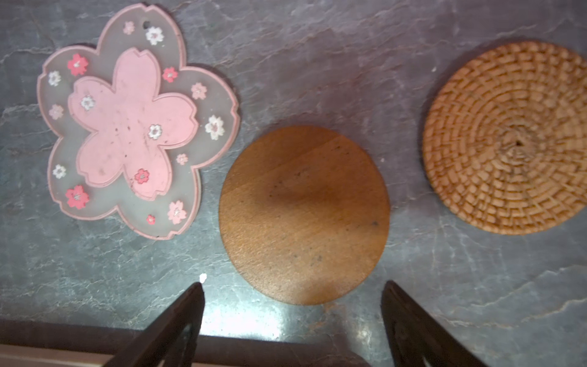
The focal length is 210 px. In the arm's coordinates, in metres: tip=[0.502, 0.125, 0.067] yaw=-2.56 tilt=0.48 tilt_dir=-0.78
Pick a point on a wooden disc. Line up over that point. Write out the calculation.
Wooden disc: at (303, 216)
Where the gripper would land: (296, 263)
Offset right in the image ≈ 0.005 m
Offset up in the image ≈ 0.029 m
Image right, in the arm's axes = (cos(yaw), sin(yaw)) = (cos(-2.56), sin(-2.56)) = (-0.836, -0.549)
Image up, in the arm's axes = (-sin(yaw), cos(yaw)) = (0.549, -0.836)
Move = offset right × image right + offset up × image up = 0.005 × (-0.836, -0.549) + 0.029 × (0.549, -0.836) = (0.012, -0.027) m
Target = tip + move = (0.502, 0.125) + (0.012, -0.027) = (0.514, 0.098) m
Distance to move = √(0.012² + (-0.027)²) = 0.030 m
Lined up before the move (within 0.02 m)? 0.030 ≥ 0.02, so no
